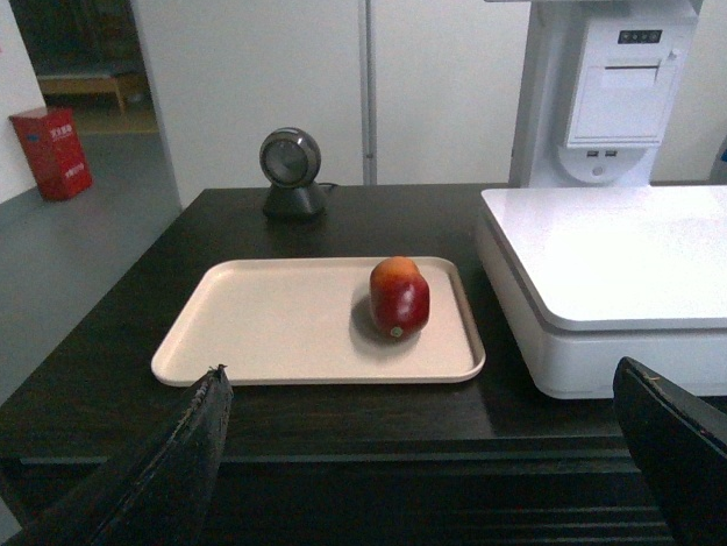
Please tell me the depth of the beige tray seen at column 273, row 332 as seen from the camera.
around 47.6 cm
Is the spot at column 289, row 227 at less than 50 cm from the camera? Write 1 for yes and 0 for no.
0
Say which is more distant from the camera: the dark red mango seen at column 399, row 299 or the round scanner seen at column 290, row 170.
the round scanner
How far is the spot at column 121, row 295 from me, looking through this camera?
around 55.4 cm
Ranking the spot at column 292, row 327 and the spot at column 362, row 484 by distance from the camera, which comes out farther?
the spot at column 292, row 327
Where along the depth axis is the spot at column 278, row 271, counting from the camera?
around 58.9 cm
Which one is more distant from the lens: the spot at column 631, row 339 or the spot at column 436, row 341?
the spot at column 436, row 341
